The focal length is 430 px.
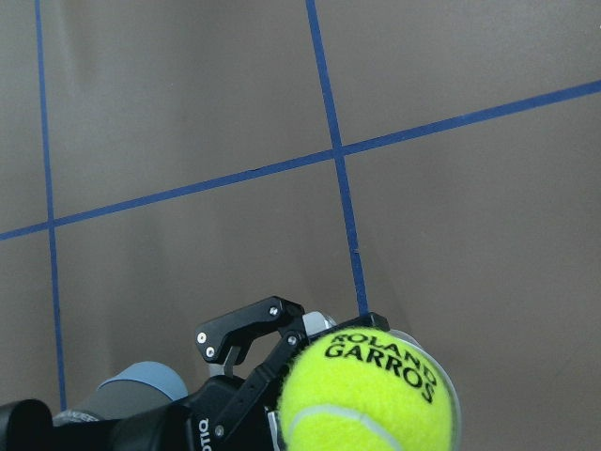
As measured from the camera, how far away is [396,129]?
430 mm

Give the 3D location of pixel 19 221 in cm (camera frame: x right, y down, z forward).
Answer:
(-39.1, -0.4, 60.0)

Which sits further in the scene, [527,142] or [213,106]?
[213,106]

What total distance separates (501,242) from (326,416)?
0.967 feet

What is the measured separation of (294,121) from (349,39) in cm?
10.2

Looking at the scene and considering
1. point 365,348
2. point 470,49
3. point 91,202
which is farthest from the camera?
point 91,202

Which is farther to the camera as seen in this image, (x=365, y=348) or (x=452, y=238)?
(x=452, y=238)

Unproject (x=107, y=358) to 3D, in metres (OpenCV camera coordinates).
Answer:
(-0.236, 0.164, 0.529)

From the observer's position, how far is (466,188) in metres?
0.40

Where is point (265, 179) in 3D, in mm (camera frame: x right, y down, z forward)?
(-39, -48, 475)

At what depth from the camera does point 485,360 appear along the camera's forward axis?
386 mm

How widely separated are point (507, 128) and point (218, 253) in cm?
32.0

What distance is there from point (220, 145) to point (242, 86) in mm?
71

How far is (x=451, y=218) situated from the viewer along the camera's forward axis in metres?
0.41

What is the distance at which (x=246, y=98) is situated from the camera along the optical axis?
49.2cm

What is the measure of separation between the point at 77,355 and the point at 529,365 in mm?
511

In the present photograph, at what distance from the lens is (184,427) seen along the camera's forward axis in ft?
0.79

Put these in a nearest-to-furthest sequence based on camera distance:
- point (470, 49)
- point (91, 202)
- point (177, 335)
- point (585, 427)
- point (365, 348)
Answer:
point (365, 348) < point (585, 427) < point (470, 49) < point (177, 335) < point (91, 202)

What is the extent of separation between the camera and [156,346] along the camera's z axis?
0.51m

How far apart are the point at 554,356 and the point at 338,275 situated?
0.20 m

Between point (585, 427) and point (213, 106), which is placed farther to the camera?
point (213, 106)

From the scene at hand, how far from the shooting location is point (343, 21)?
45.9 cm

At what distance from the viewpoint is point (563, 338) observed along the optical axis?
367 millimetres
